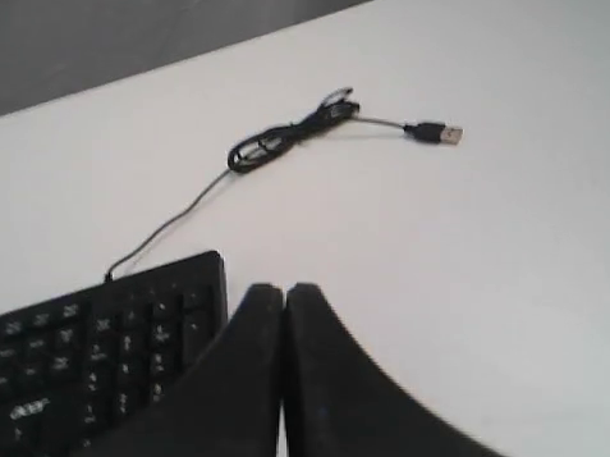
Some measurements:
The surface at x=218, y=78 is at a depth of 0.617 m.
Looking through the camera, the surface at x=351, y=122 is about 0.499 m away.
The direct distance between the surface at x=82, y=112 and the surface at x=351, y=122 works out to 0.306 m.
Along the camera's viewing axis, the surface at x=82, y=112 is 0.642 m out.
